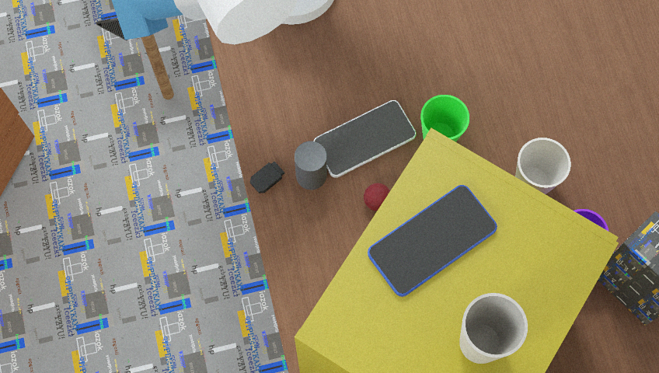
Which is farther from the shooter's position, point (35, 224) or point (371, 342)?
point (35, 224)

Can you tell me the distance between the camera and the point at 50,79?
254.8 centimetres

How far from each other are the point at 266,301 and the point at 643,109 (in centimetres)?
111.3

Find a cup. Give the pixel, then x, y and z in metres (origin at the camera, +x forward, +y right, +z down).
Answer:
[492, 328], at (1.125, 0.178, 0.155)

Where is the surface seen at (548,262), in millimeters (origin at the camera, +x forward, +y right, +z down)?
(1154, 246, 85)

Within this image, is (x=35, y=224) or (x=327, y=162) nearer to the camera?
(x=327, y=162)

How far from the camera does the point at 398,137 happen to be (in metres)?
1.498

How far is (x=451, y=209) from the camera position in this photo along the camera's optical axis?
116.5 cm

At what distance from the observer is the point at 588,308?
4.681 feet

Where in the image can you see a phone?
(366, 137)

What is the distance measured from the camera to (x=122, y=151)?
97.95 inches

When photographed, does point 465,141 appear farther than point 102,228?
No

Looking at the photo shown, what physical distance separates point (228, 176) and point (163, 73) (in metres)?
0.288

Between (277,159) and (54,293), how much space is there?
1.082 meters

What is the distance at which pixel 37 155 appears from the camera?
8.149 ft

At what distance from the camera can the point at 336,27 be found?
5.130 ft

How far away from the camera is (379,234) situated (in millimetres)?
1164

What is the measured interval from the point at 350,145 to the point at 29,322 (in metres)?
1.180

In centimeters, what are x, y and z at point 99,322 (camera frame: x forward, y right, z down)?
(235.5, -52.8, 31.1)
